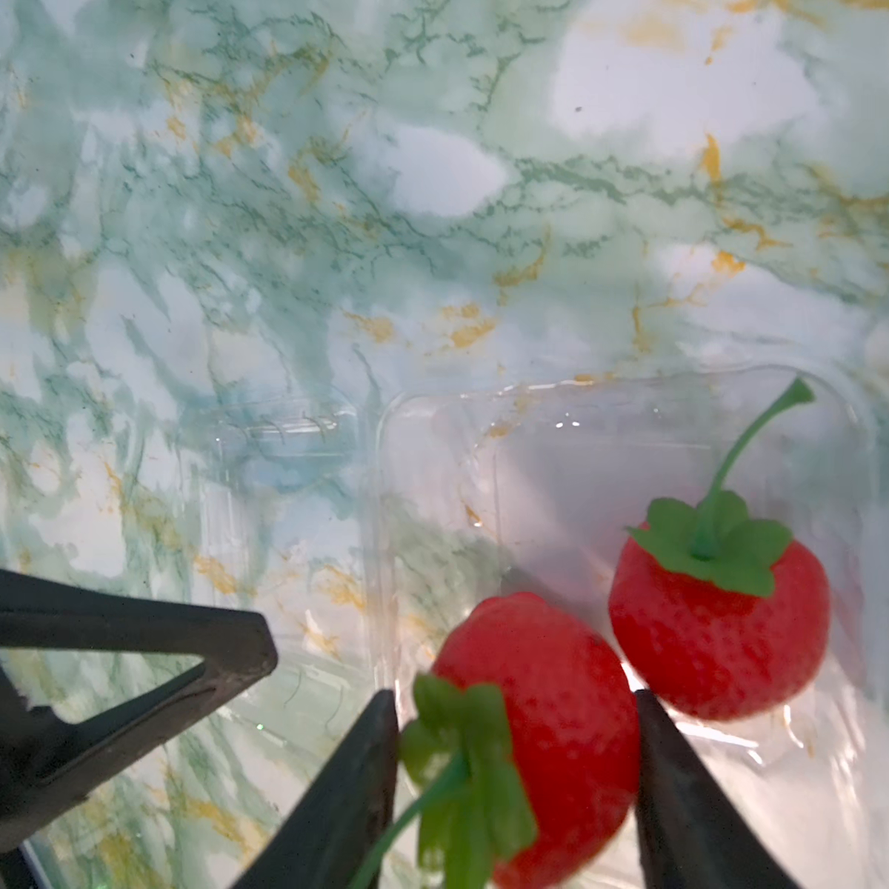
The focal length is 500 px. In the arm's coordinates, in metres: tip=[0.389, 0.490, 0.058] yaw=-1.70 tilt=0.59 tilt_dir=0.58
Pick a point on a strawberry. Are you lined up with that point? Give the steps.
Strawberry: at (518, 748)
Spot straight below the gripper: (501, 718)
Offset right in the picture ≈ 0.009 m
Offset up in the picture ≈ 0.004 m
Picture right, in the arm's axes = (cos(yaw), sin(yaw)) = (cos(-1.70), sin(-1.70)) = (-0.129, -0.992)
Picture up, in the arm's axes = (-sin(yaw), cos(yaw)) = (0.992, -0.129)
Move = offset right · picture right + offset up · picture up = 0.009 · (-0.129, -0.992) + 0.004 · (0.992, -0.129) = (0.003, -0.009) m
Goal = tip + move = (0.389, 0.490) + (0.003, -0.009) = (0.392, 0.481) m
Length of the move = √(0.003² + (-0.009)²) = 0.009 m
Lined up (within 0.02 m)? 0.009 < 0.02, so yes
